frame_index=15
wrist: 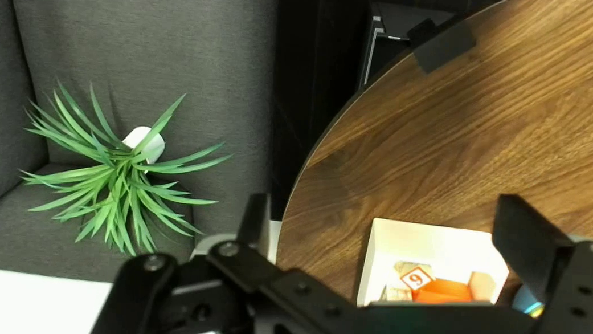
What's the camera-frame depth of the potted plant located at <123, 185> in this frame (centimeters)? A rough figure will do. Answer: 105
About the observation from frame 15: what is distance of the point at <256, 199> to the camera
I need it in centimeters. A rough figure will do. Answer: 15
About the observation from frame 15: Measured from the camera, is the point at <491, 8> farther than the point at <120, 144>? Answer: no
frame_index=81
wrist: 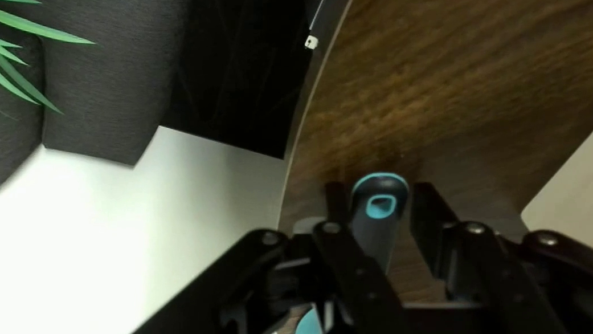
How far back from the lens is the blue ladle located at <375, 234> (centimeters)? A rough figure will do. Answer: 17
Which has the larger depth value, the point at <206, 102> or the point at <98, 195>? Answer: point at <206, 102>
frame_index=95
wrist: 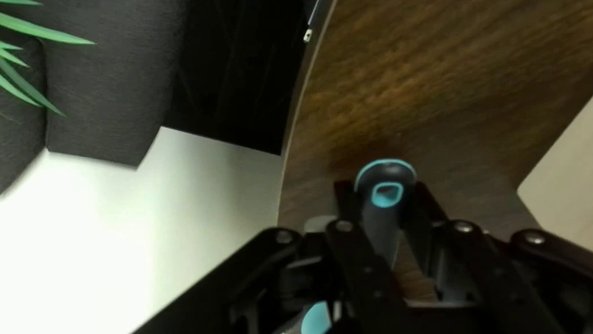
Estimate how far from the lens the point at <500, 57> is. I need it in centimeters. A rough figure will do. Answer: 15
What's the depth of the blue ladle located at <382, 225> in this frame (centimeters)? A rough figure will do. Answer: 17
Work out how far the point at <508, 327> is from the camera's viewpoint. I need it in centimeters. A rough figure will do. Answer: 8
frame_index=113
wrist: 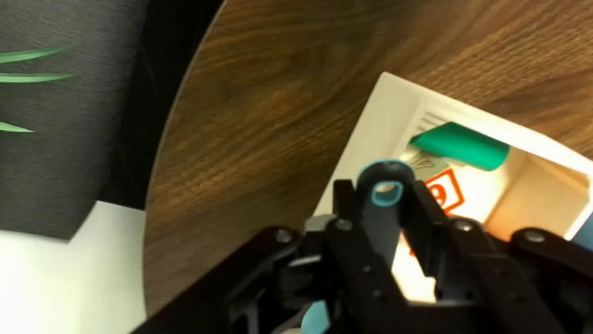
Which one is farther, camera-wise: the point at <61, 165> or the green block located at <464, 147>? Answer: point at <61, 165>
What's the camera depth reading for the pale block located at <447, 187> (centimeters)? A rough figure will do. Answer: 25
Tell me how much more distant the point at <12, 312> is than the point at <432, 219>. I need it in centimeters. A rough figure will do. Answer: 73
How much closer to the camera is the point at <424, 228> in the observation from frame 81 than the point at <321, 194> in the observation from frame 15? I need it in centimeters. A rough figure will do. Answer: 32
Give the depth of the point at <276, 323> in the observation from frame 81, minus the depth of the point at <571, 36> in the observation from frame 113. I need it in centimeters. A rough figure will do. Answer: -14
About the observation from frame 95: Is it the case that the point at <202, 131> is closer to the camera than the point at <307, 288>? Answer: no
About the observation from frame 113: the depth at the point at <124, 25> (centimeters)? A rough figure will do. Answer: 84
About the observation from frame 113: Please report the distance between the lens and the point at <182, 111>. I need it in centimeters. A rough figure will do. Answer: 24
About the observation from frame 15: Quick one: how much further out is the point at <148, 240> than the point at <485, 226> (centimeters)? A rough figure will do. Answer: 69
